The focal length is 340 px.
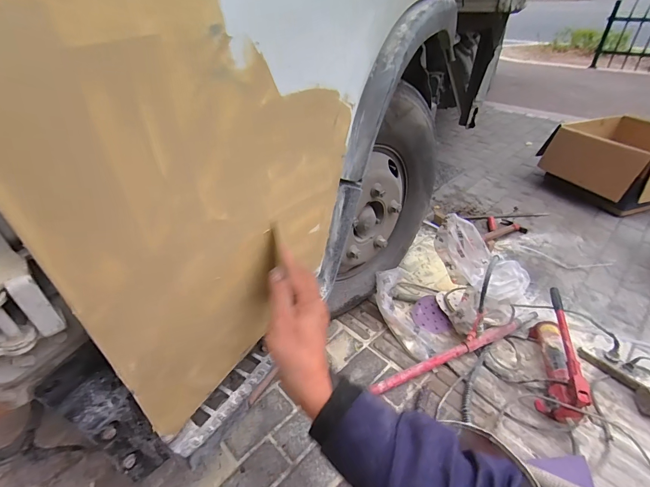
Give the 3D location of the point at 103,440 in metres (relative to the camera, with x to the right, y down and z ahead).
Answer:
(-0.239, 0.213, 0.365)

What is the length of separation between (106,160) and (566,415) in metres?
1.104

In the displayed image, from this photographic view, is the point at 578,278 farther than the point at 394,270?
Yes

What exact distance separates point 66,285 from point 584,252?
175.7 cm

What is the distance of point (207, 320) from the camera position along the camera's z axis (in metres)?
0.397

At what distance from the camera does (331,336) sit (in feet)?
3.719

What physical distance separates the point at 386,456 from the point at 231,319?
0.238 m

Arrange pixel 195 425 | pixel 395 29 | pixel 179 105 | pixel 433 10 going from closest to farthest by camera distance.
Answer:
pixel 179 105 < pixel 195 425 < pixel 395 29 < pixel 433 10

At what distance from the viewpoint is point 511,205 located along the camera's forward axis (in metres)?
1.791

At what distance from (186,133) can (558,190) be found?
2.099 meters

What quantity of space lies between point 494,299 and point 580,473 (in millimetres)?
432

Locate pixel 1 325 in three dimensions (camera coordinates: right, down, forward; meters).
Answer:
(-0.234, 0.059, 0.245)

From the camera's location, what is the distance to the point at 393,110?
88.9cm

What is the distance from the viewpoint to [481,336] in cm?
104.3

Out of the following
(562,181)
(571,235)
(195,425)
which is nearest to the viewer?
(195,425)

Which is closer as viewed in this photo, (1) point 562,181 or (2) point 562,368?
(2) point 562,368

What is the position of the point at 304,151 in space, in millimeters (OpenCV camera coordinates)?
(-29, -130, 473)

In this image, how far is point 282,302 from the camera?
1.320 ft

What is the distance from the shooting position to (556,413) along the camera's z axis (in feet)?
2.843

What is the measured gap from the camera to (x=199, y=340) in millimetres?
400

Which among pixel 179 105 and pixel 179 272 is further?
pixel 179 272

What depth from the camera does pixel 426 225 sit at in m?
1.634

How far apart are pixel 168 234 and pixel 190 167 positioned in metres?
0.064
